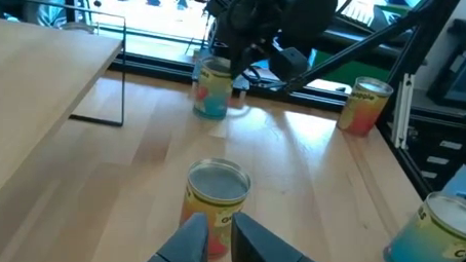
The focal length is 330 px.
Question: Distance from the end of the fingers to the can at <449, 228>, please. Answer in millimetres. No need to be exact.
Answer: Around 359mm

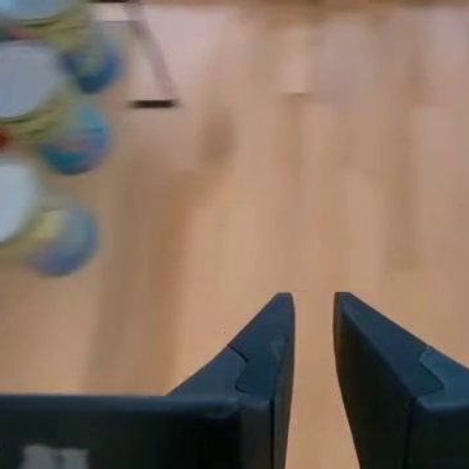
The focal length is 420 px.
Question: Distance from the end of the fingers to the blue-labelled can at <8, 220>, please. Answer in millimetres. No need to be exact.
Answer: Around 254mm

